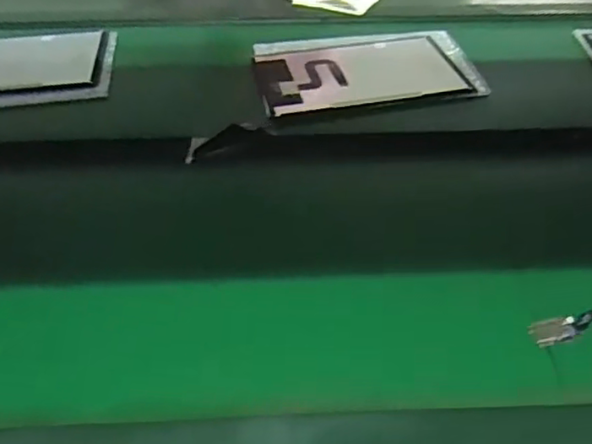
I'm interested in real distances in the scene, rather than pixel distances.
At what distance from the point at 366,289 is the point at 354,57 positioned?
12.75 inches

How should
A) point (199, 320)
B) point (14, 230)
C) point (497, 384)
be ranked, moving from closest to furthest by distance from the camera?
1. point (497, 384)
2. point (199, 320)
3. point (14, 230)

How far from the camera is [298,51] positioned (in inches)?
32.02

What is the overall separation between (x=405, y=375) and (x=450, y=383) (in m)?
0.045

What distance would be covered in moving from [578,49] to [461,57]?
16.8 centimetres

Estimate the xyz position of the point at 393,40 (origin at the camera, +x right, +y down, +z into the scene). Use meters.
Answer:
(0.132, -0.246, 0.829)

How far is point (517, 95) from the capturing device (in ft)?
2.429

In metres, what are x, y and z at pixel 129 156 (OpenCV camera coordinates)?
(-0.209, -0.083, 0.791)

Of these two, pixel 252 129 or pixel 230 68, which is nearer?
pixel 252 129

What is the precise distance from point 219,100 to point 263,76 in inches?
2.65

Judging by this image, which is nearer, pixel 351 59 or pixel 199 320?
pixel 199 320

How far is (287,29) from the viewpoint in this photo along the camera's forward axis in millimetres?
873

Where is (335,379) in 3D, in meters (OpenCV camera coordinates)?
(0.041, 0.160, 0.624)

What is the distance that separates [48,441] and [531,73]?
2.214 ft

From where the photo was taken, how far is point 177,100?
0.761 m

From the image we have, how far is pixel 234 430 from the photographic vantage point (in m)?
0.412

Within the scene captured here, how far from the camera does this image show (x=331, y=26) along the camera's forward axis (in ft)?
2.840

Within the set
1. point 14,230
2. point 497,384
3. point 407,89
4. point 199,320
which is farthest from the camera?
point 14,230

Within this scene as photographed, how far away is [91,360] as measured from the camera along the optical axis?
1.957ft

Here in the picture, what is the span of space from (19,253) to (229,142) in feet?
1.236

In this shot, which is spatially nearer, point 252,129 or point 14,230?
point 252,129

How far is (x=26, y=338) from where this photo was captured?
0.576m

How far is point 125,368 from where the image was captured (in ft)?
1.985
